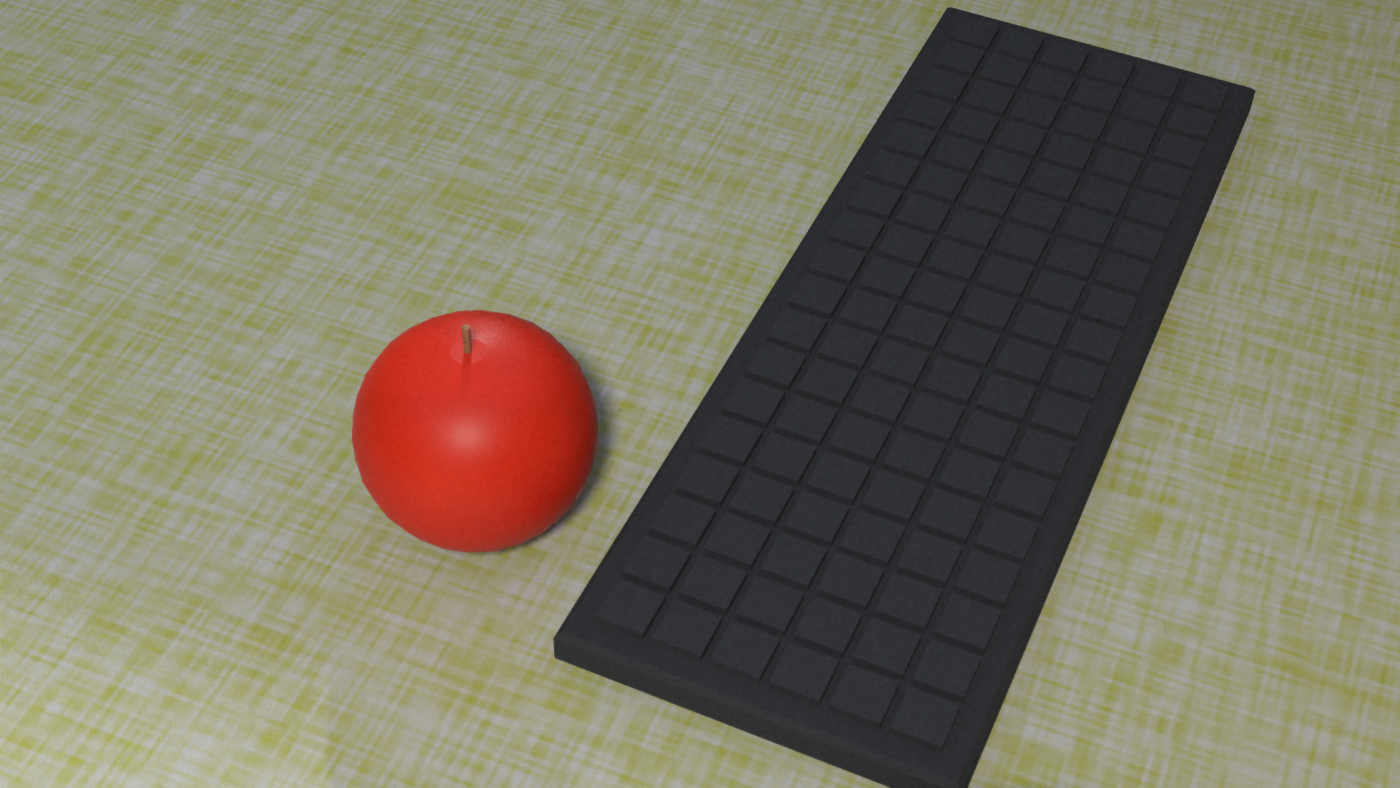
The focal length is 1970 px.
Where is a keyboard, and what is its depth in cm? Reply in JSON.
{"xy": [918, 409], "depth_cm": 65.7}
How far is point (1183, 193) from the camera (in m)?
0.74
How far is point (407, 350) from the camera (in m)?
0.60
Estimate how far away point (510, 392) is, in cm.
59.0
